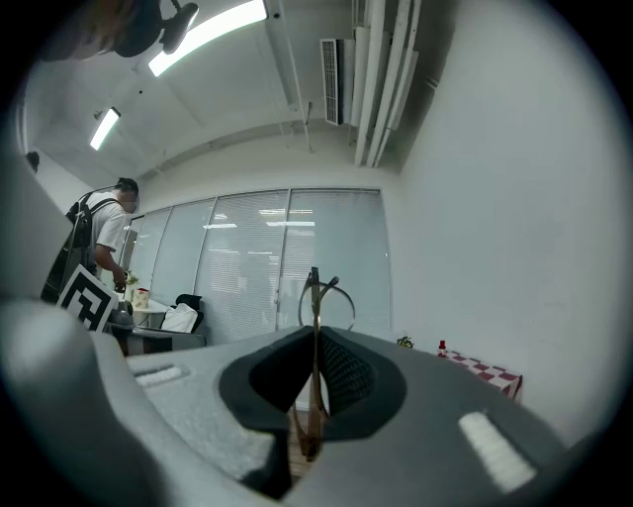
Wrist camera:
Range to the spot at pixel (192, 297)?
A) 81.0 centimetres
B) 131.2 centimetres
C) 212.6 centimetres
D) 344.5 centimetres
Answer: B) 131.2 centimetres
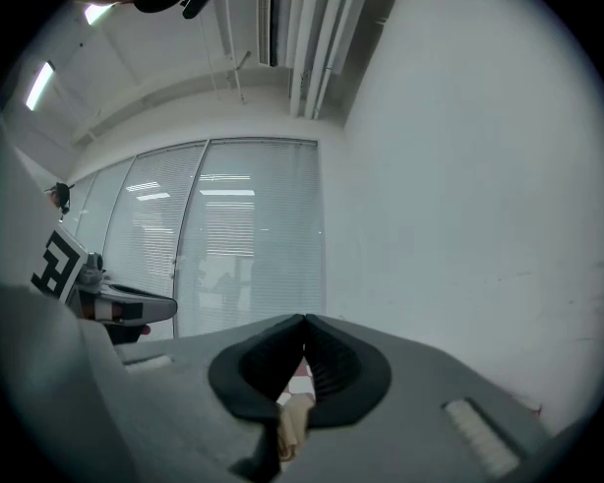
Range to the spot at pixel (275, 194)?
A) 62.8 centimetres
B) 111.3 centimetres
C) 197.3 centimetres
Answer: B) 111.3 centimetres
